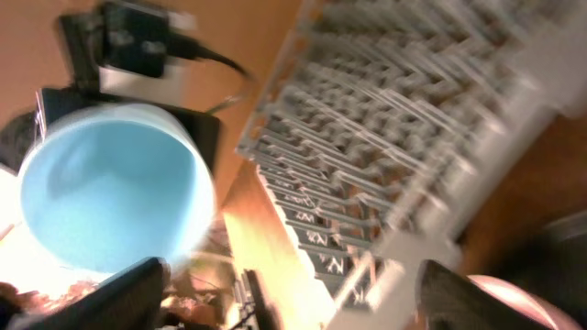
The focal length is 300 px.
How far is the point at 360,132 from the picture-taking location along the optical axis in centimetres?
46.4

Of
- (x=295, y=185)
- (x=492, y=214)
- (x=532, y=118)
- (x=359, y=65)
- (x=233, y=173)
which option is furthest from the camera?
(x=233, y=173)

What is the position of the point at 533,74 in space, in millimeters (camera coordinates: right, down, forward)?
(189, -70, 229)

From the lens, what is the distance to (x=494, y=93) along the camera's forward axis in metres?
0.237

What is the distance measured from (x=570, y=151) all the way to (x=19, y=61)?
90.3 centimetres

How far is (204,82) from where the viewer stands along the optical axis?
780 millimetres

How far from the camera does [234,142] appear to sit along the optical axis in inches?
34.56

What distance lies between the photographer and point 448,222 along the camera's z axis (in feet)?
0.891

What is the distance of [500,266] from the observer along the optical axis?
0.851 ft

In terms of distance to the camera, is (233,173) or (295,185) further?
(233,173)

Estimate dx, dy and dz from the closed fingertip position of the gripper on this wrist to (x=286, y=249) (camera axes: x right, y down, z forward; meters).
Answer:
(-0.008, 0.128, 0.471)

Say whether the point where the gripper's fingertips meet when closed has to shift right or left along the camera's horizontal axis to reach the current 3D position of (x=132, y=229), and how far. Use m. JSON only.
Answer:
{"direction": "left", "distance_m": 0.087}

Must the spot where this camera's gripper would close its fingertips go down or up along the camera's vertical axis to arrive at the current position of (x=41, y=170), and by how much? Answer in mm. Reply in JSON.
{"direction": "up", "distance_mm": 32}

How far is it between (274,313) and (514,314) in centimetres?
53.3

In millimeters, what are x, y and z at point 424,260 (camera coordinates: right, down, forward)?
(129, 93, 286)

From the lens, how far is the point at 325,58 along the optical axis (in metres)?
0.600

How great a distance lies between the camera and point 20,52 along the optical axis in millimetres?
609

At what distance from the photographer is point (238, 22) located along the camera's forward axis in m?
0.744

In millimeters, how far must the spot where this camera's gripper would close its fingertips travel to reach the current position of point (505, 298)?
171

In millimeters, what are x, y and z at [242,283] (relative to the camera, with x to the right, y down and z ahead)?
(-104, 257, 637)

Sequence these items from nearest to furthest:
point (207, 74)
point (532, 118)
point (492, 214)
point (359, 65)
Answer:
1. point (532, 118)
2. point (492, 214)
3. point (359, 65)
4. point (207, 74)

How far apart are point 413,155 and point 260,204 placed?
0.432 metres

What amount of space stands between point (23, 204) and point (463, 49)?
0.417m

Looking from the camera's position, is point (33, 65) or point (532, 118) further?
point (33, 65)

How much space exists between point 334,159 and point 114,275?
38.2 centimetres

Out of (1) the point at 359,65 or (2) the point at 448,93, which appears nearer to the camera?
(2) the point at 448,93

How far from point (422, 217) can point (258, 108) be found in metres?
0.470
